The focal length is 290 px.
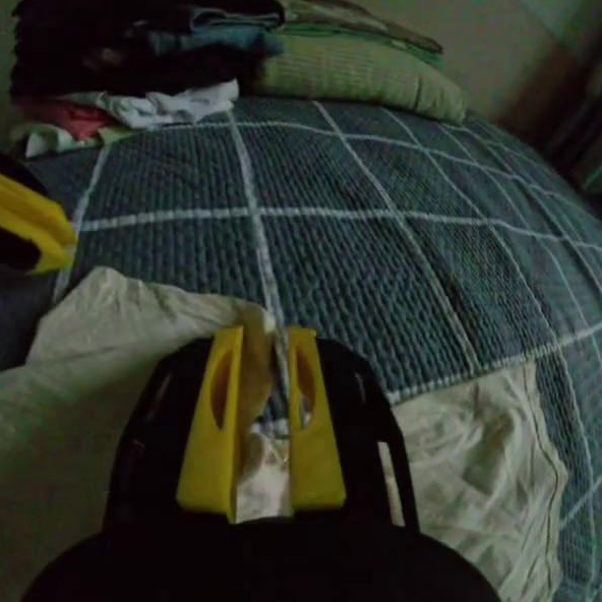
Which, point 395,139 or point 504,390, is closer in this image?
point 504,390

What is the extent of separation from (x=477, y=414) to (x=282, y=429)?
0.173 meters

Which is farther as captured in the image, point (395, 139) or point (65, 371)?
point (395, 139)

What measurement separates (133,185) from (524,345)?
47.2 cm

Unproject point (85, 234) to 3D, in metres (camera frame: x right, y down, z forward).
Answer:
(-0.199, -0.068, 0.219)

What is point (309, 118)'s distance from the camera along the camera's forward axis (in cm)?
44.0

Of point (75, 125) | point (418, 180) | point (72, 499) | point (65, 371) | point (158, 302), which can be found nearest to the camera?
point (72, 499)

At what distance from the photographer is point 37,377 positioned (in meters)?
0.139

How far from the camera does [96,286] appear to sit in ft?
0.603

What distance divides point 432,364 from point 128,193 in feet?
1.116

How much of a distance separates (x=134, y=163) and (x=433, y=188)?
1.358 ft

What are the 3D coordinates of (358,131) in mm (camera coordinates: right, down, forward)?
(103, -296, 453)

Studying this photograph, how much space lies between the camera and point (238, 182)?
30.2 cm

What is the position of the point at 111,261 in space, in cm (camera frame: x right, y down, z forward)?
(-16.2, -3.8, 21.3)

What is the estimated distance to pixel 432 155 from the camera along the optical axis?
0.483 metres

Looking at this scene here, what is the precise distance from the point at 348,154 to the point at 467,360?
1.055 ft

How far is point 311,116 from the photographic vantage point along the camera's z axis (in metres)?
0.447

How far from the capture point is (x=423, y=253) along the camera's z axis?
12.12 inches

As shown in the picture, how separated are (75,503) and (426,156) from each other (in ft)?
2.113

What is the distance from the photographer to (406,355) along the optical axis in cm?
23.0

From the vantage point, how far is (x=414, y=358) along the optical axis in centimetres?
23.0

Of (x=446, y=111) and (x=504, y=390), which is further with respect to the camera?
(x=446, y=111)

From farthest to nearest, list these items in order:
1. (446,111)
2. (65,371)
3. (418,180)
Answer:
(446,111) → (418,180) → (65,371)
